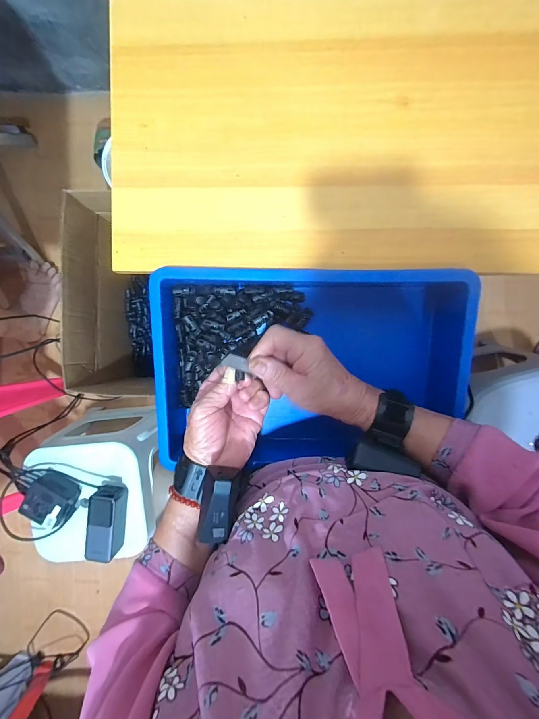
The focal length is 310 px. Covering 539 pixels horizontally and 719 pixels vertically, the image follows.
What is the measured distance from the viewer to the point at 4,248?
0.901 meters

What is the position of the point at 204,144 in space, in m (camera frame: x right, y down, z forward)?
(-0.074, -0.243, 0.349)

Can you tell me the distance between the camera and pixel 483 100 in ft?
1.078

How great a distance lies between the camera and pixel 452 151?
33.7 cm

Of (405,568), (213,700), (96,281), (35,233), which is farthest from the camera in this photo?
(35,233)

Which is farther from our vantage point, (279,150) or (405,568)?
(279,150)

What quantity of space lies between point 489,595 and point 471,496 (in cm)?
11.6

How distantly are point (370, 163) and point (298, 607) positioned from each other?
0.415 m

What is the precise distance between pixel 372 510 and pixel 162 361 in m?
0.270

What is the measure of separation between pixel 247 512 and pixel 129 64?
19.49 inches

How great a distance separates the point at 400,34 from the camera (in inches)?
13.03

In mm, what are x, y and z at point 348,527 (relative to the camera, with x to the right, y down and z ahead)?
(67, 143, 261)

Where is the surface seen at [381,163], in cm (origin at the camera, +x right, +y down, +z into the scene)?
(12.4, -21.6, 34.1)

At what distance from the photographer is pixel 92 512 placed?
0.593m

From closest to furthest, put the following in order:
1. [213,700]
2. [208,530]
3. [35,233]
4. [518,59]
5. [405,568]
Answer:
[213,700], [405,568], [208,530], [518,59], [35,233]

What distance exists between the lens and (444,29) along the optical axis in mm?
328

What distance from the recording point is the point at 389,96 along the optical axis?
13.25 inches

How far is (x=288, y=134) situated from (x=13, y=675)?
1.585 meters

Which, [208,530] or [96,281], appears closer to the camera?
[208,530]

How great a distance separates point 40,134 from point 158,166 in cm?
89.1

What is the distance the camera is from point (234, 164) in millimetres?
349

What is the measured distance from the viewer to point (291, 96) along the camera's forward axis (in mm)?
340

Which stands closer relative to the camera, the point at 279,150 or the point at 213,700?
the point at 213,700
